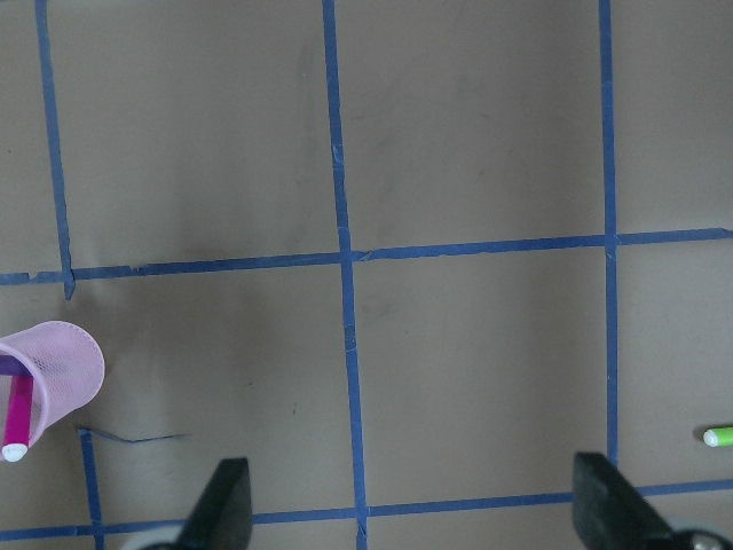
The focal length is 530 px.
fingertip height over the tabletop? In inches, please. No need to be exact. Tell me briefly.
I'd estimate 13 inches.
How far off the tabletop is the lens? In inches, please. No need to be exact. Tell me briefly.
It's 19 inches up.
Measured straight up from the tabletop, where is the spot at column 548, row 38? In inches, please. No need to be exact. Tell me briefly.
Its height is 0 inches.
